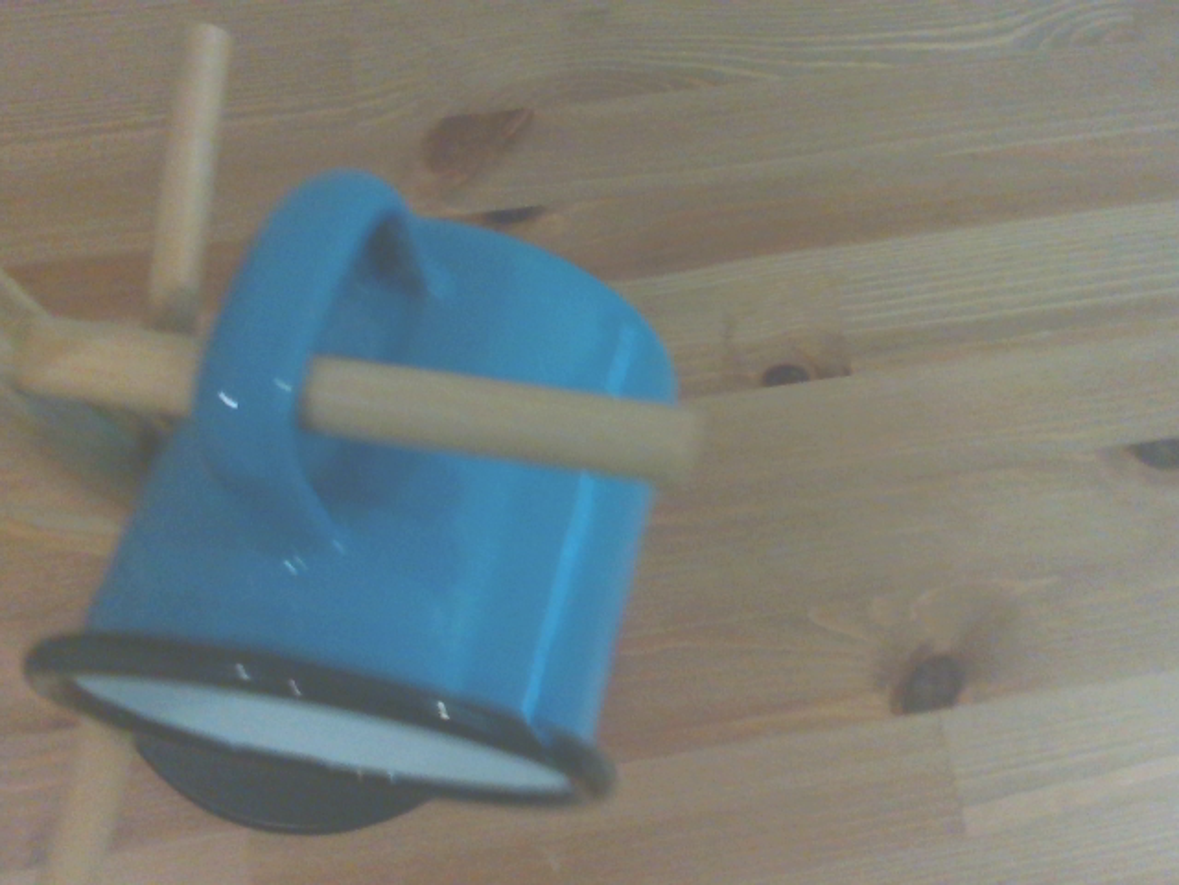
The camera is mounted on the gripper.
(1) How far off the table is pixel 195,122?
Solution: 23.5 centimetres
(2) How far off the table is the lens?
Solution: 42.9 centimetres
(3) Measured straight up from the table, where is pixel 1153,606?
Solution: 0.0 centimetres
